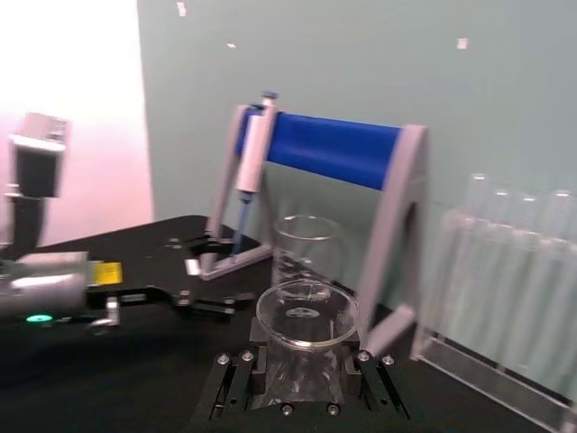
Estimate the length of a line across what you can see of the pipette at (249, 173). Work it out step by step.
True span ≈ 3.3 cm
Edge pixels: (238, 171), (261, 176)
Span in pixels = √((261 - 238)² + (176 - 171)²) = 24 px
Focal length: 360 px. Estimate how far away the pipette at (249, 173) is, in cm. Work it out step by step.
Depth = focal length × true span / span in pixels = 360 × 3.3 / 24 = 49.5 cm
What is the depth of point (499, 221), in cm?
35.4
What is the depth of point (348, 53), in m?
0.490
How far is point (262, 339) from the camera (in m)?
0.151
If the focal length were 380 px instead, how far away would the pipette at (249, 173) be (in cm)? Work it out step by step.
Depth = focal length × true span / span in pixels = 380 × 3.3 / 24 = 52.2 cm
